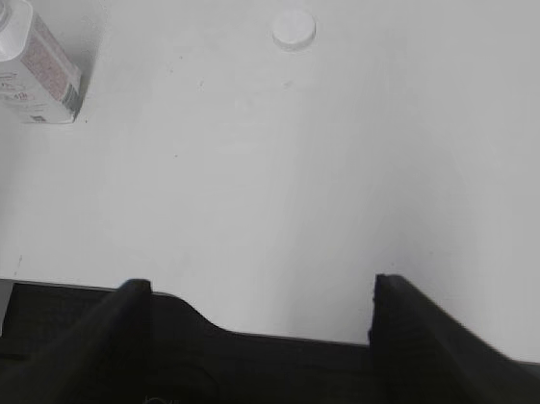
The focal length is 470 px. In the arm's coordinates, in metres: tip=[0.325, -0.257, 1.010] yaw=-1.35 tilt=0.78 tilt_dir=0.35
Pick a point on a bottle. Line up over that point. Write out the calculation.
Bottle: pixel (8, 48)
Where the gripper would land: (313, 376)
Offset right in the image ≈ -0.205 m
Offset up in the image ≈ 0.221 m
Image right, in the arm's axes = (cos(yaw), sin(yaw)) = (cos(-1.35), sin(-1.35)) = (0.219, -0.976)
Image up, in the arm's axes = (-sin(yaw), cos(yaw)) = (0.976, 0.219)
Move = offset right * image right + offset up * image up = -0.205 * (0.219, -0.976) + 0.221 * (0.976, 0.219) = (0.171, 0.248) m
New position = tip + move = (0.325, -0.257) + (0.171, 0.248) = (0.496, -0.009) m
Length of the move = sqrt(0.171^2 + 0.248^2) = 0.301 m
Lined up to begin with (within 0.02 m)? 0.301 >= 0.02, so no
